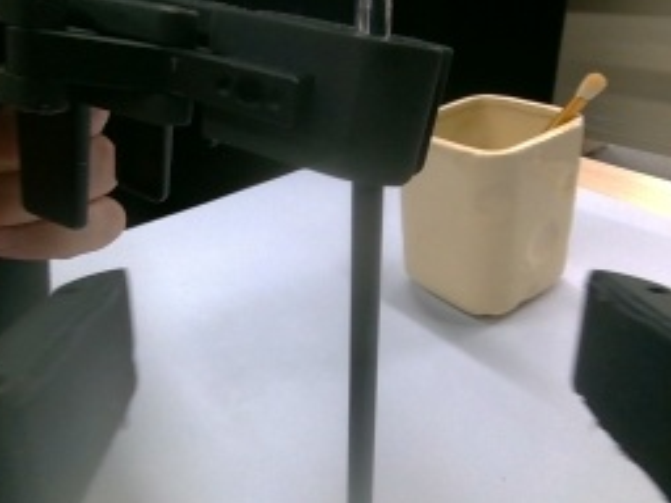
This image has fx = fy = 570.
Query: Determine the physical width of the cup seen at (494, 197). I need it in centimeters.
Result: Roughly 10.0 cm.
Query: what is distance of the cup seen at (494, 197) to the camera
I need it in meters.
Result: 0.297 m or so.
